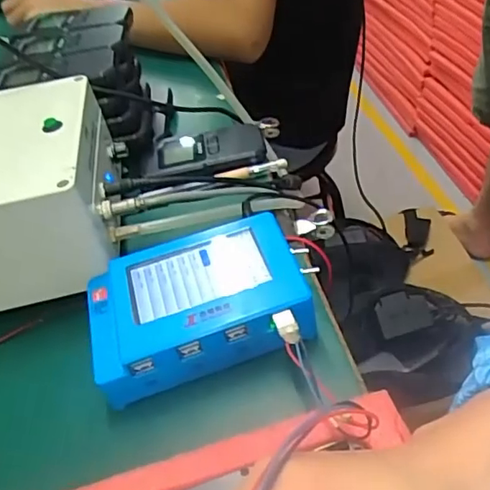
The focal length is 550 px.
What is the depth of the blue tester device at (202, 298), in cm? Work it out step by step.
Edges: (91, 350), (304, 273)
Actual span ≈ 15.3 cm
Span in pixels = √((304 - 91)² + (350 - 273)²) = 226 px
Depth = focal length × actual span / span in pixels = 550 × 15.3 / 226 = 37.2 cm
